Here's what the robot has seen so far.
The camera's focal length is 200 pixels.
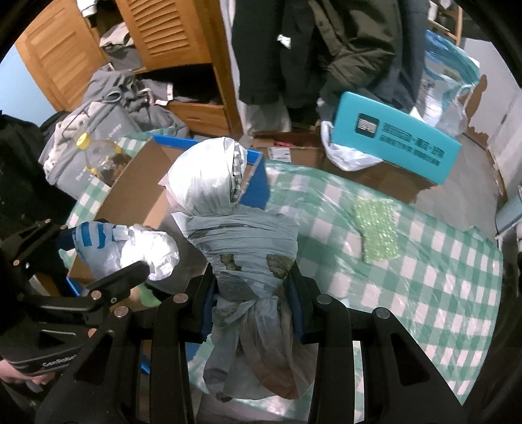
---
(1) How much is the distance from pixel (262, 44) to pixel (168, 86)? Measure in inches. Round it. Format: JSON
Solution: {"result_in": 26}
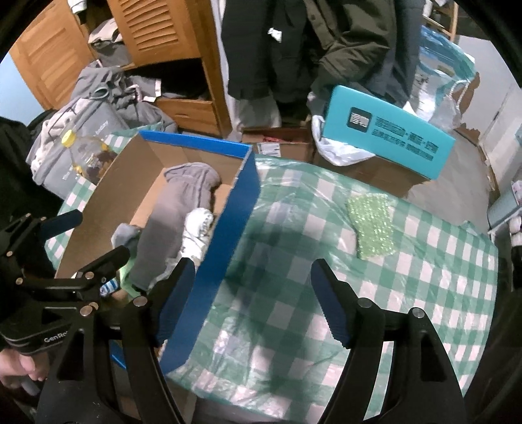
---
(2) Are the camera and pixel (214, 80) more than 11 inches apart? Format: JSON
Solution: {"result": true}
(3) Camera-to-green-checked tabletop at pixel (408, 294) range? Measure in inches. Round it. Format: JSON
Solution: {"result_in": 9}
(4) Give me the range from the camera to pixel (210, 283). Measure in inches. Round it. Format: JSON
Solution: {"result_in": 9}
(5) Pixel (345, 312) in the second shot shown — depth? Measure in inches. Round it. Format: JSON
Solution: {"result_in": 3}
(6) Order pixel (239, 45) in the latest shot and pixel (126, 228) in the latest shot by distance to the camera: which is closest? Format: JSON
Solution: {"result": "pixel (126, 228) in the latest shot"}
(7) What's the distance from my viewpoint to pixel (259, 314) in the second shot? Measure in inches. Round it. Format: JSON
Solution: {"result_in": 10}
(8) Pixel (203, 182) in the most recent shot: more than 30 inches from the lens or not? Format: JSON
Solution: {"result": false}
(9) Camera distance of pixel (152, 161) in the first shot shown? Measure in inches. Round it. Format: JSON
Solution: {"result_in": 14}
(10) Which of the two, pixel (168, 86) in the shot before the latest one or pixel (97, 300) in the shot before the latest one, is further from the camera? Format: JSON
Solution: {"result": "pixel (168, 86) in the shot before the latest one"}
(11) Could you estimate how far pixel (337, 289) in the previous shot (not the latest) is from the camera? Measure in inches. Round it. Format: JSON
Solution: {"result_in": 11}
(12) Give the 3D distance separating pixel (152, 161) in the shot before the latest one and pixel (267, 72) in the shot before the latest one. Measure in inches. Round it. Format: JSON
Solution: {"result_in": 14}
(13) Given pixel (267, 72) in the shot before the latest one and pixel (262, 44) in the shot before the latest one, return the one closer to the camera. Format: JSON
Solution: {"result": "pixel (262, 44) in the shot before the latest one"}
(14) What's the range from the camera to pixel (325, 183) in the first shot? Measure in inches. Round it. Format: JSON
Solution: {"result_in": 13}
